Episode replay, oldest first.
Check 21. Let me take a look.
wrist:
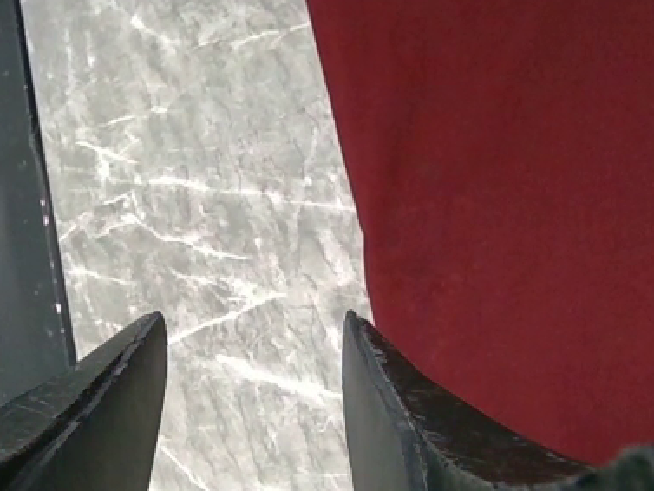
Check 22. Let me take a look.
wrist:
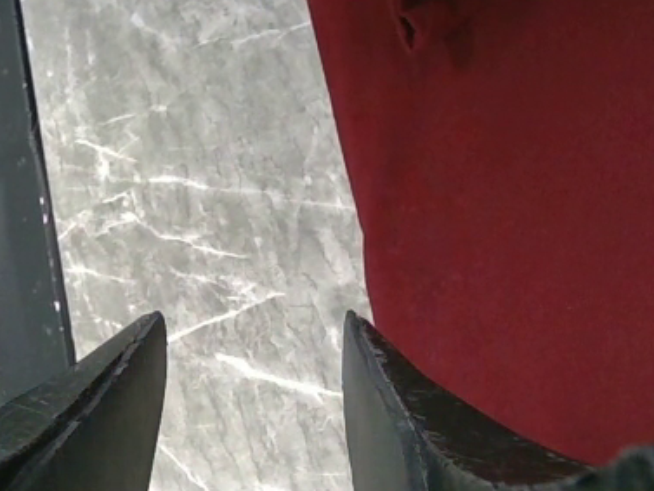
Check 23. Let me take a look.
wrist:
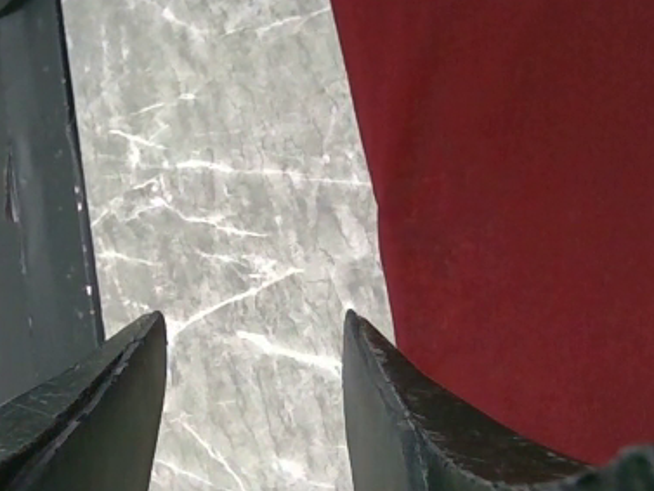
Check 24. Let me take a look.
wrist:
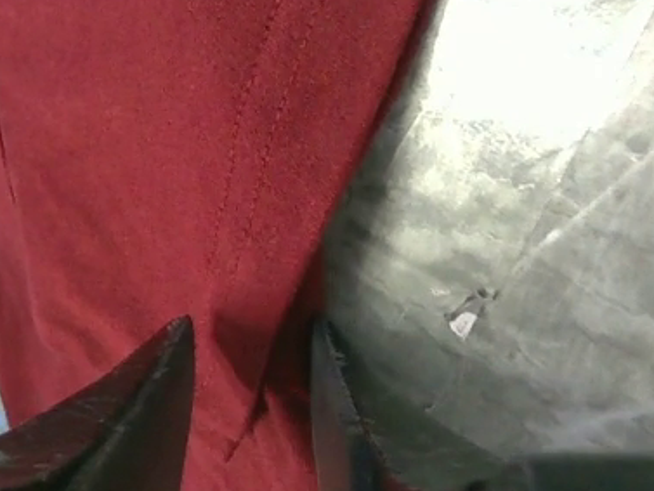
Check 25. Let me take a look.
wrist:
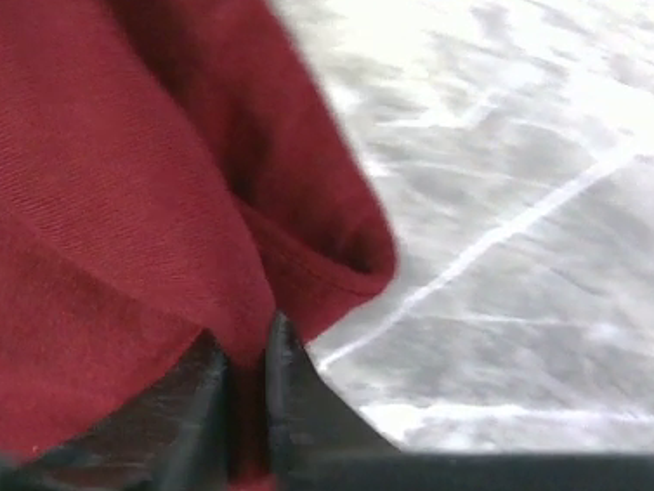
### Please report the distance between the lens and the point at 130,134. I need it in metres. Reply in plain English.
Measured from the camera, the point at 130,134 is 0.145 meters away.

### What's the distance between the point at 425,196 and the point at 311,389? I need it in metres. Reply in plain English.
The point at 425,196 and the point at 311,389 are 0.093 meters apart.

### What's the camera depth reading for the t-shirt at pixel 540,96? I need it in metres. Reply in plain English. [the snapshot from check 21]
The estimated depth of the t-shirt at pixel 540,96 from the camera is 0.239 meters.

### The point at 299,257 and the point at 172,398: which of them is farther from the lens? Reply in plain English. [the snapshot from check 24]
When the point at 299,257 and the point at 172,398 are compared by camera distance, the farther is the point at 299,257.

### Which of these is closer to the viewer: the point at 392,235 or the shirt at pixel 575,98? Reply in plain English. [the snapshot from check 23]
Measured from the camera, the closer of the point at 392,235 and the shirt at pixel 575,98 is the shirt at pixel 575,98.

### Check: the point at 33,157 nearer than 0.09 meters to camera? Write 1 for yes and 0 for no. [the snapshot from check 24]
0

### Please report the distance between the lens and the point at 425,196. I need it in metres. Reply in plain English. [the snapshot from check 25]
In camera coordinates, the point at 425,196 has a depth of 0.184 meters.

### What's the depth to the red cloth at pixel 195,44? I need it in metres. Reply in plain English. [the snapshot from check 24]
The camera is separated from the red cloth at pixel 195,44 by 0.137 meters.

